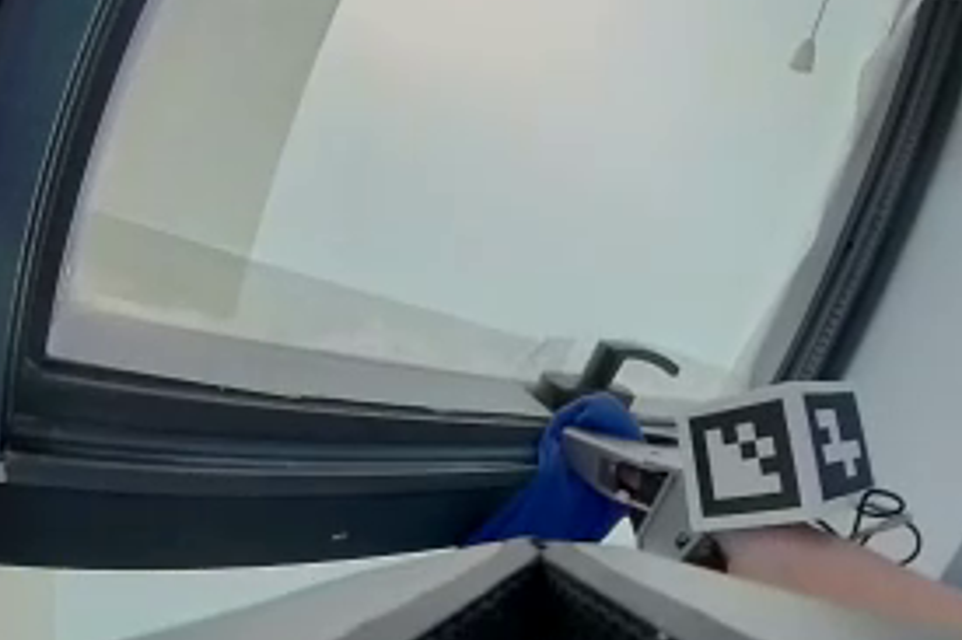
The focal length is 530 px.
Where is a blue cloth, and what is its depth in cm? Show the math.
Pixel: (557, 505)
Edge pixels: (536, 467), (613, 522)
Size in pixels = sqrt((613 - 536)**2 + (522 - 467)**2) = 95 px
Real size ~ 6.6 cm
Depth = focal length * real size / size in pixels = 530 * 6.6 / 95 = 36.8 cm
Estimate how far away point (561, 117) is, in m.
0.353
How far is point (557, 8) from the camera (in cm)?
31.7
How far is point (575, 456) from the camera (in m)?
0.345
